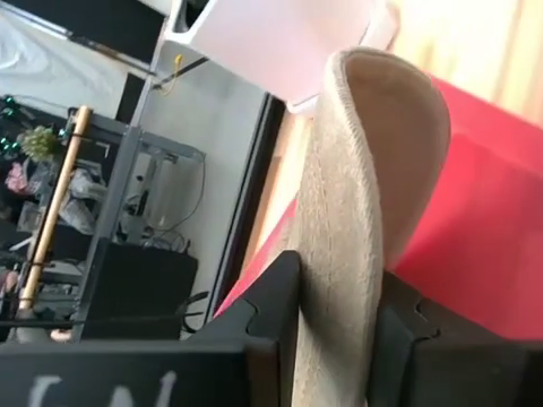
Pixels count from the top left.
What's farther from the viewpoint: the surface at [131, 147] or the surface at [339, 213]? Answer in a sentence. Measured from the camera, the farther of the surface at [131, 147] and the surface at [339, 213] is the surface at [131, 147].
What distance separates the tan hat brim at [360, 180] from the camera? Answer in a sentence. The tan hat brim at [360, 180] is at a depth of 0.076 m.
Who's closer to the camera, the surface at [370, 234] or the surface at [183, 63]? Answer in a sentence. Of the two, the surface at [370, 234] and the surface at [183, 63], the one nearest the camera is the surface at [370, 234].
Along the viewing direction, how far away is the surface at [339, 153]? Answer in a sentence. The surface at [339, 153] has a depth from the camera of 0.084 m.
I'd like to know the distance between the tan hat brim at [360, 180] and the surface at [370, 234]. Answer in a sentence. A string stretched from the tan hat brim at [360, 180] to the surface at [370, 234] would measure 0.012 m.
